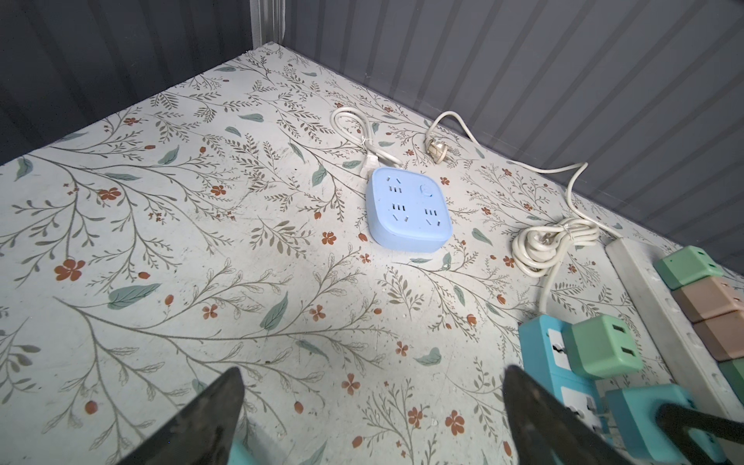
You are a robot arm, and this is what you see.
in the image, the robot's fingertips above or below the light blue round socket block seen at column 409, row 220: below
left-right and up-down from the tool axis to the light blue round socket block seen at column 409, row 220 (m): 0.04 right; 0.03 down
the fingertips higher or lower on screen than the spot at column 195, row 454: higher
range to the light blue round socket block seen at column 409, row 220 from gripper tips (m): 0.21
